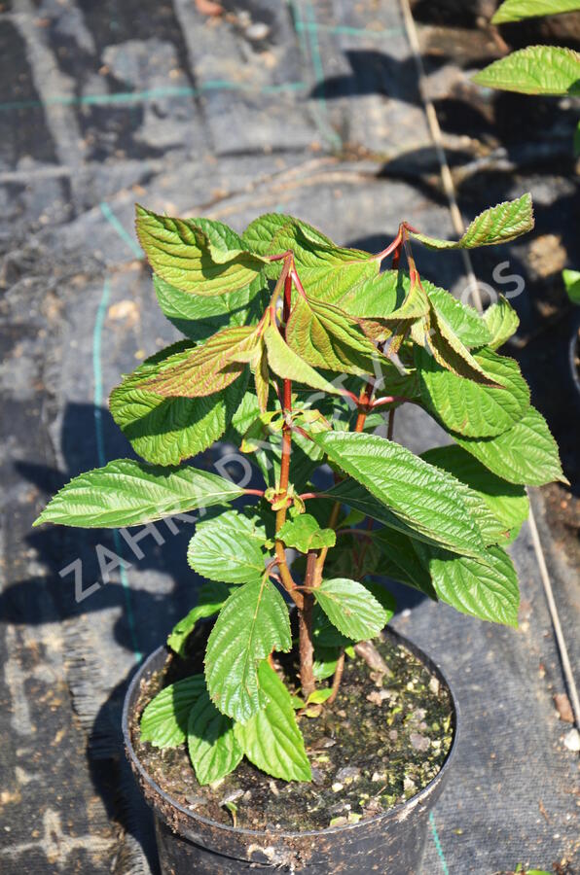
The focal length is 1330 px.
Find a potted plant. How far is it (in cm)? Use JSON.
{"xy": [312, 535], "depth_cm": 64.8}
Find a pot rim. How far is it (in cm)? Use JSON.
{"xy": [306, 833], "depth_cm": 66.2}
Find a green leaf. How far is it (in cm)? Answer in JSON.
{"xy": [134, 496], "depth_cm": 65.7}
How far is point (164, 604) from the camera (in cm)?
95.5
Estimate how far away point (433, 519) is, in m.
0.602
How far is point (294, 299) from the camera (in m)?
0.580
